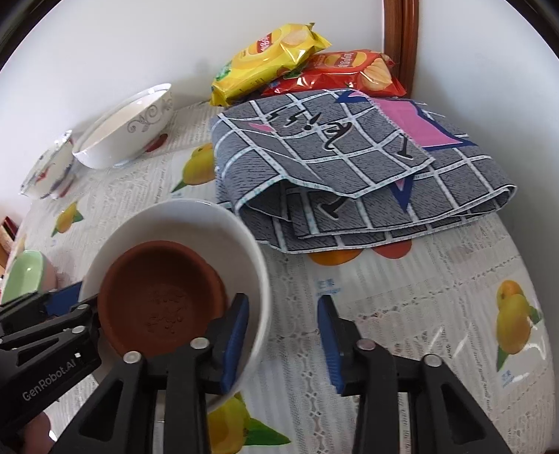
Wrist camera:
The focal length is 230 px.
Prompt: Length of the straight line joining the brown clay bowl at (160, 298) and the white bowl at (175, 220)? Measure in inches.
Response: 1.9 inches

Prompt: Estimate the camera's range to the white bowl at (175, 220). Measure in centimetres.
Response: 13.2 centimetres

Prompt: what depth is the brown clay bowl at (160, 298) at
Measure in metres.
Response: 0.115 metres

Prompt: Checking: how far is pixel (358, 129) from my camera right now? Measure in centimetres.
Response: 19.8 centimetres

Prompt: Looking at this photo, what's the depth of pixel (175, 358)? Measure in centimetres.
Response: 6.3 centimetres

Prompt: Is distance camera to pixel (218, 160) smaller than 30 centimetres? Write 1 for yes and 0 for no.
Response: 1

